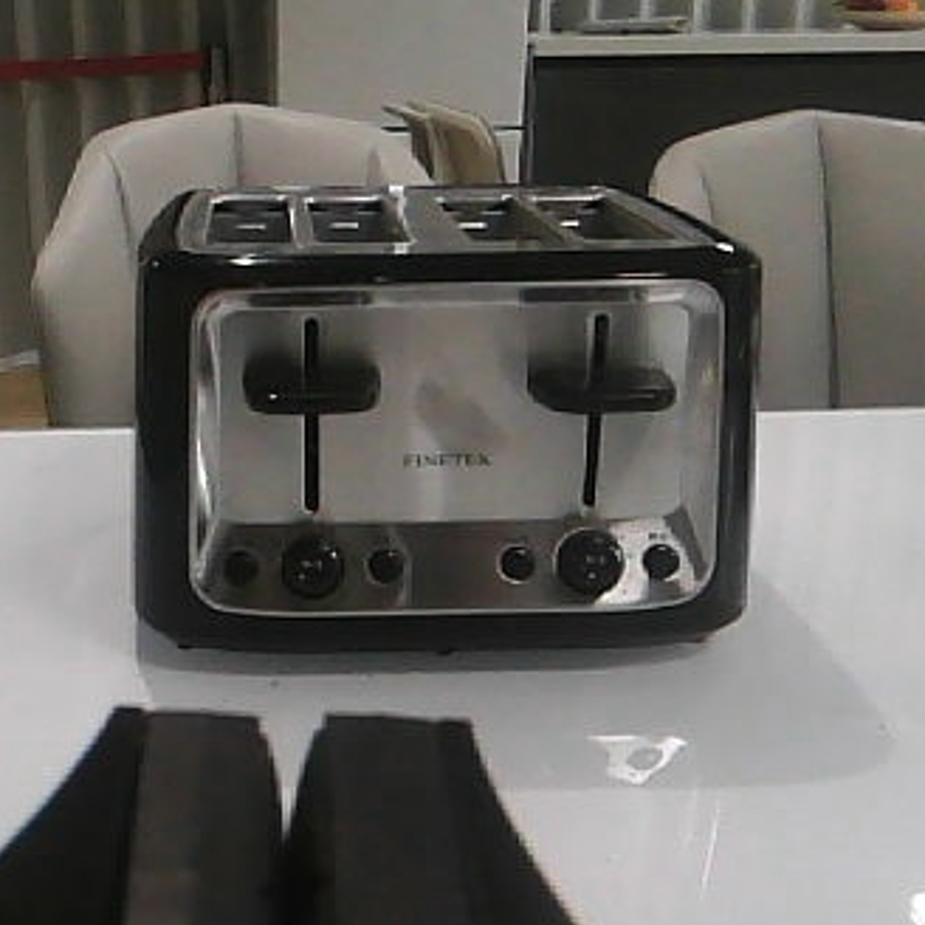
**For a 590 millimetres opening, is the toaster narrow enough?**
Yes

